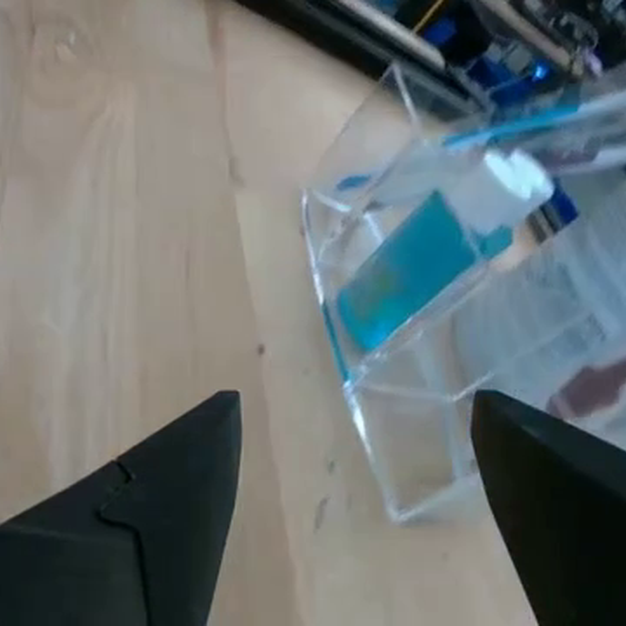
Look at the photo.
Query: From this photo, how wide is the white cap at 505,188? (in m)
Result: 0.025 meters.
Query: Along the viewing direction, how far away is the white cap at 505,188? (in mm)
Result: 206 millimeters.
